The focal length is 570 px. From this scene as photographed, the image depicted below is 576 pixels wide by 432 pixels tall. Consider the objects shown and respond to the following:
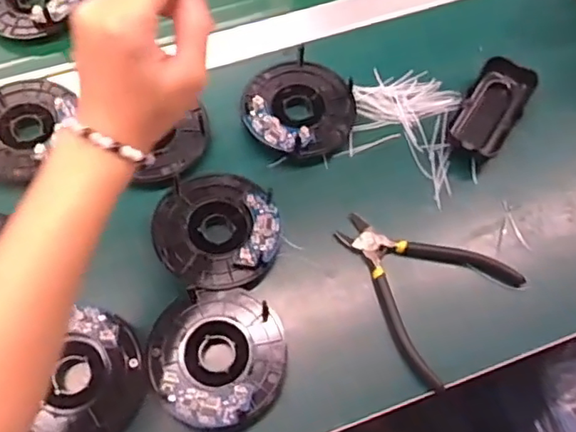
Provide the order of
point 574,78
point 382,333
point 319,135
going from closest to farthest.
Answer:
point 382,333, point 319,135, point 574,78

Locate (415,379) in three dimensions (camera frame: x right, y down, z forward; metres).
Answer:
(0.099, 0.127, 0.443)

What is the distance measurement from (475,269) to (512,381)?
26.2cm

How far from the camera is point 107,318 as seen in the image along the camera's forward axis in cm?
41.8

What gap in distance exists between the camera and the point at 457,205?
1.650 ft

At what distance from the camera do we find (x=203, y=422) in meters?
0.40

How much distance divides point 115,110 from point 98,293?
1.008 ft

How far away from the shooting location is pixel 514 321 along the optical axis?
0.48 metres

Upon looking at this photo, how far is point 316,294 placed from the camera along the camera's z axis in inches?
18.33

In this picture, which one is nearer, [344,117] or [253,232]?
[253,232]

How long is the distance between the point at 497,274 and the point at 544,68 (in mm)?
238

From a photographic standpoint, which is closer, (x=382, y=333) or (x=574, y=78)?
(x=382, y=333)

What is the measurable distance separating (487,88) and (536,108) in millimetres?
58

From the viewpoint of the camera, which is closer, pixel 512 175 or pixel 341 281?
pixel 341 281

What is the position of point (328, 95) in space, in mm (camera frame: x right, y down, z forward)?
(37, -110, 519)

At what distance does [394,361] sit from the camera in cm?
45.0

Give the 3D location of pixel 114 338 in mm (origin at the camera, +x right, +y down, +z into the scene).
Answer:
(-129, 91, 419)

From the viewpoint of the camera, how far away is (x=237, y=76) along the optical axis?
1.782 feet

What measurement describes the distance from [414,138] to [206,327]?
25.6 cm

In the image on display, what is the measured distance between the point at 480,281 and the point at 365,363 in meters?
0.12

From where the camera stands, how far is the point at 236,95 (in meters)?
0.54

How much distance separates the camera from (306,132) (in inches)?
19.40

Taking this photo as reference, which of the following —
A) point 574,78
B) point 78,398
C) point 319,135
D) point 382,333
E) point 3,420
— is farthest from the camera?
point 574,78
